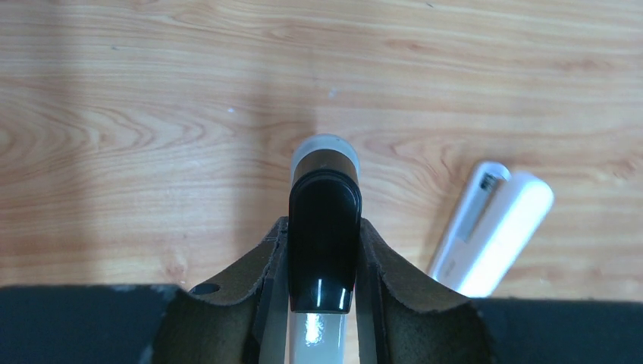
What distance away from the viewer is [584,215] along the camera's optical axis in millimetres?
287

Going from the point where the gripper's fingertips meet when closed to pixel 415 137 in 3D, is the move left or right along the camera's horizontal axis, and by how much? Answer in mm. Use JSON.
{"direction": "right", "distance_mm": 63}

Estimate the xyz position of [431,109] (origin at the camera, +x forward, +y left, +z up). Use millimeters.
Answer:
(230, -73, 53)

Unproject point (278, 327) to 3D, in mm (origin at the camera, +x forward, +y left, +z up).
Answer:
(90, 13, -39)

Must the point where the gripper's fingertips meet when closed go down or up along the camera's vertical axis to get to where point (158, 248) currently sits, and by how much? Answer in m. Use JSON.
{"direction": "down", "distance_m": 0.024}

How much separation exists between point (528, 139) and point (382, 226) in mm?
134

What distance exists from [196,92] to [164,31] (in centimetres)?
3.6

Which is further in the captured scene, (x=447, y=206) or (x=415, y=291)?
(x=447, y=206)

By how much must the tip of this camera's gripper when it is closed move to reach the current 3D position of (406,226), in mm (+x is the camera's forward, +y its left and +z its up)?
(99, -62, -14)

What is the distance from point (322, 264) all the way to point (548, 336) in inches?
3.79

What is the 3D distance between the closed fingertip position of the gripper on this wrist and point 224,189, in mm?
91

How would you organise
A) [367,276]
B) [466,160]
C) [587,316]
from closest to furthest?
[587,316] → [367,276] → [466,160]

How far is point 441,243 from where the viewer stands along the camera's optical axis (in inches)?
10.19

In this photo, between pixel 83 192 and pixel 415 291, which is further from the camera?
pixel 83 192

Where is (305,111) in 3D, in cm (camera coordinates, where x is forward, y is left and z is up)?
(21.1, 1.4, 4.7)

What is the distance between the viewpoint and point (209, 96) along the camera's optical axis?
19.6 centimetres

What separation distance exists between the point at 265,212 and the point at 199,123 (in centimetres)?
7.0

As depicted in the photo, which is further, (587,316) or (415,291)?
(415,291)

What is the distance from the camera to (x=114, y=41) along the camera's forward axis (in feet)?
0.58

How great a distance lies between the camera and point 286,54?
20.0 centimetres

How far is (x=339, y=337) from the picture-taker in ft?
0.45

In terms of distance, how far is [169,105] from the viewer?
19.2 centimetres

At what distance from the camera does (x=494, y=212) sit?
215mm

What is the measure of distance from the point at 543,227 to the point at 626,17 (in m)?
0.17

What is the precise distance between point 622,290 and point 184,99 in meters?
0.43

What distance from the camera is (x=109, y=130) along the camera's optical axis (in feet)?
0.62

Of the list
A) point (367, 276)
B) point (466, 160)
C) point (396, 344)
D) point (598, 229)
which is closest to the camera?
point (396, 344)
